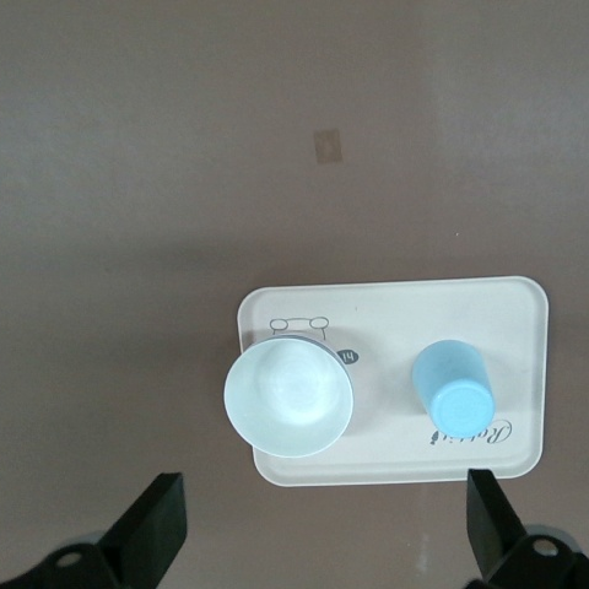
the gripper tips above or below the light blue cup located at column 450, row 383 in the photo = Below.
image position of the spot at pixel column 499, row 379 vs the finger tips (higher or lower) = Higher.
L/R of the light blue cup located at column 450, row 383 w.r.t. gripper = Right.
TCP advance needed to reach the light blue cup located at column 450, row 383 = 9 inches.
